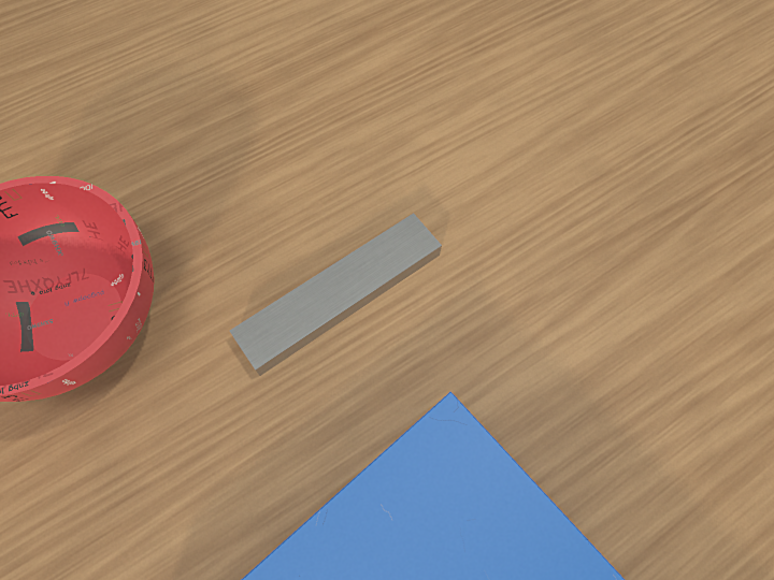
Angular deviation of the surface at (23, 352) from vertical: 52°
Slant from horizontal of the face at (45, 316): 0°
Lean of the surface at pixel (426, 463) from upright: 90°
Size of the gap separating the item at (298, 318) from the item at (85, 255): 3.3 cm
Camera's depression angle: 66°
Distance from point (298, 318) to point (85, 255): 10.4 cm
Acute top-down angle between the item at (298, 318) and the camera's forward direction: 51°
